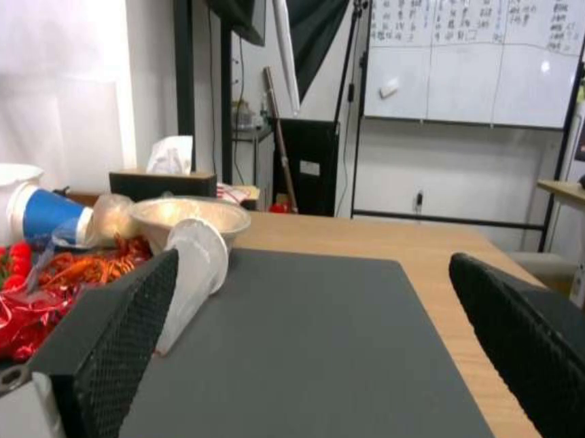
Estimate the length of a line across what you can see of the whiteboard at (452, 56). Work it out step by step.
Physical size ≈ 141.9 cm
Edge pixels: (369, 52), (577, 64)
Size in pixels = √((577 - 369)² + (64 - 52)²) = 208 px
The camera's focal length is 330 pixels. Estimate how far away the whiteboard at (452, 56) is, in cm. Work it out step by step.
Distance = focal length · physical size / size in pixels = 330 · 141.9 / 208 = 225.1 cm
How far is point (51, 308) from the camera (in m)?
0.338
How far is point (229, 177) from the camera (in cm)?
148.9
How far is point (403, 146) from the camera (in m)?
2.829
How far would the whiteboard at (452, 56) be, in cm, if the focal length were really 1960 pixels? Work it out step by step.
Distance = focal length · physical size / size in pixels = 1960 · 141.9 / 208 = 1337.1 cm
